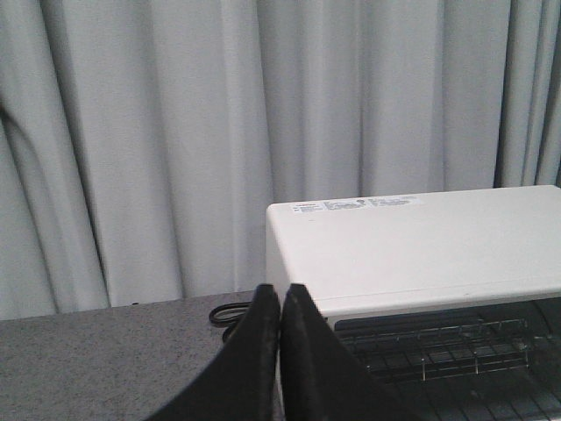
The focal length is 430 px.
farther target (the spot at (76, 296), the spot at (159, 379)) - The spot at (76, 296)
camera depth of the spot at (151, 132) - 0.579 meters
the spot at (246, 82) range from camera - 0.565 meters
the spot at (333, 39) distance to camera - 0.589 meters
